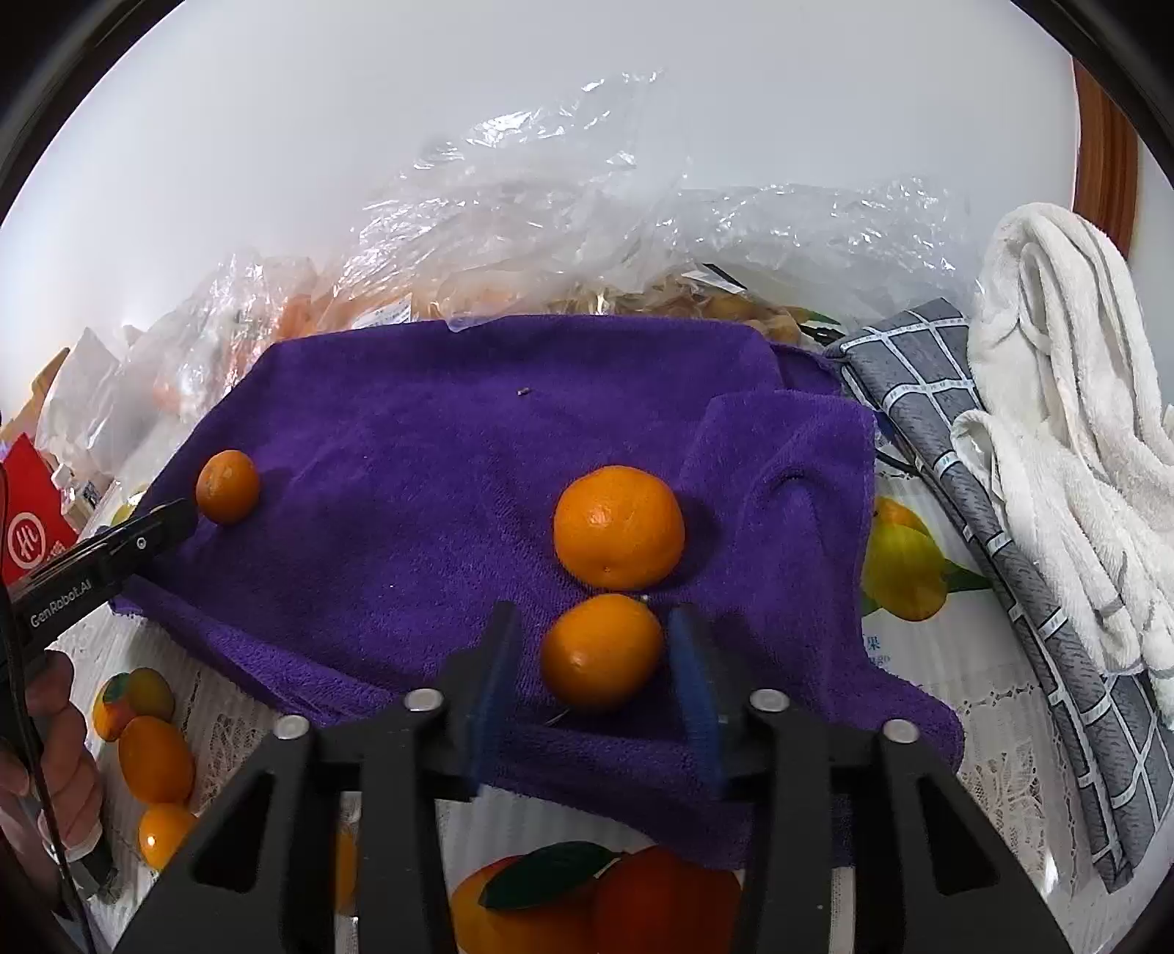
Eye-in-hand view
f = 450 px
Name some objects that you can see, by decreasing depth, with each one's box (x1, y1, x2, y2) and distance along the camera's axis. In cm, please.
1. clear plastic bag: [305, 75, 977, 331]; 24.9 cm
2. purple towel: [123, 317, 963, 866]; 20.1 cm

